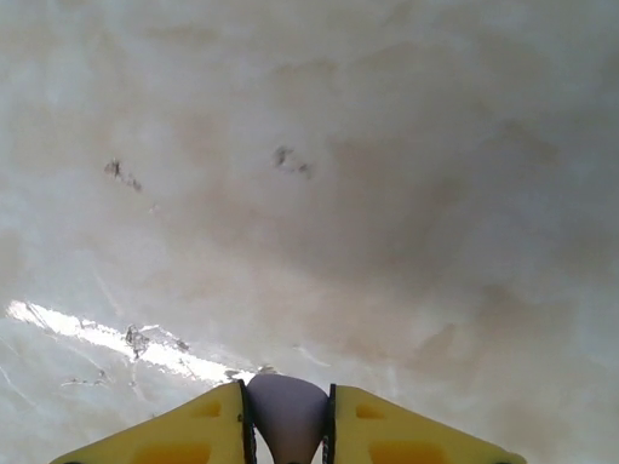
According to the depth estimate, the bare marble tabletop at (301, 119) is 14.4cm from the camera.
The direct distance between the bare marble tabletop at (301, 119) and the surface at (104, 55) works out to 6.4cm.
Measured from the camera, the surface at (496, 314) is 15.2cm away.
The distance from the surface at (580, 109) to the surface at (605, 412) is 9.6cm.
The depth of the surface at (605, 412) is 15.5cm.
